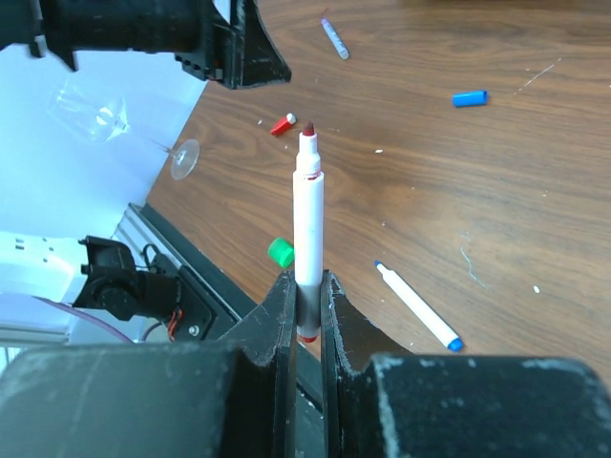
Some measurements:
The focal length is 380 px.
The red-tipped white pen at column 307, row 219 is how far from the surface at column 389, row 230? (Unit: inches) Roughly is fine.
roughly 11 in
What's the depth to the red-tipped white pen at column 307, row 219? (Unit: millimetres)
roughly 114 mm
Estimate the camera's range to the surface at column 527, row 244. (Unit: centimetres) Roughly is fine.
roughly 30 cm
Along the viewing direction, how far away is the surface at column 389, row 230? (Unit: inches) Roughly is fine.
roughly 15 in
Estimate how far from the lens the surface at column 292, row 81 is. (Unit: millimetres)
roughly 557 mm
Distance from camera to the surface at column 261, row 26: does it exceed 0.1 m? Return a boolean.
true
